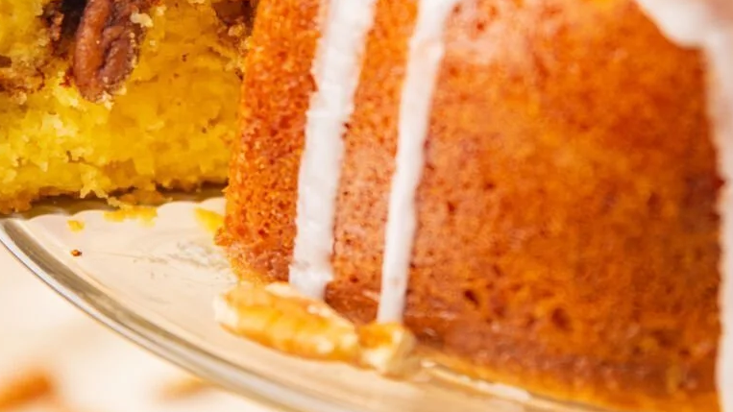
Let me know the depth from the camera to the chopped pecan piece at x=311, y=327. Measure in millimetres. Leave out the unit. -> 404
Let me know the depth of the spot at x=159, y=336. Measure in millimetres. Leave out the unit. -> 403
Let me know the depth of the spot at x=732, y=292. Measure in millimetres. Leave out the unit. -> 390
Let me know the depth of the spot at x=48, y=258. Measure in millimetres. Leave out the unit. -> 426
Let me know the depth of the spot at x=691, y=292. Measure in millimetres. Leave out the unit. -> 392
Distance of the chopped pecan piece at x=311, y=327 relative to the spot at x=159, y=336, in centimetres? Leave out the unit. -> 2.1
